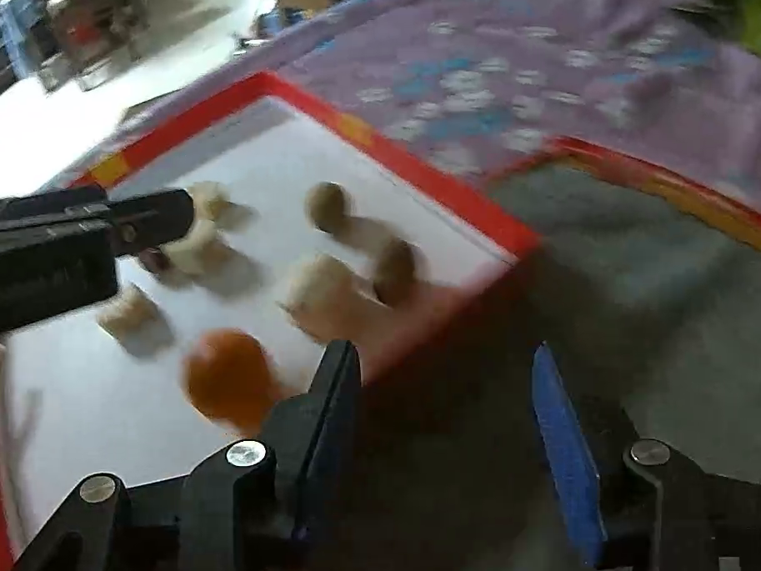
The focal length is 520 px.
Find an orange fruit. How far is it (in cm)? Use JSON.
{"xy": [232, 383], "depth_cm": 15.9}
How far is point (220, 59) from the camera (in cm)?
226.0
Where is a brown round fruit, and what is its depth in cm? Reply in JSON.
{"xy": [393, 267], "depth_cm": 19.7}
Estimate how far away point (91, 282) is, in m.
0.099
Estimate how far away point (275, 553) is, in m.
0.061
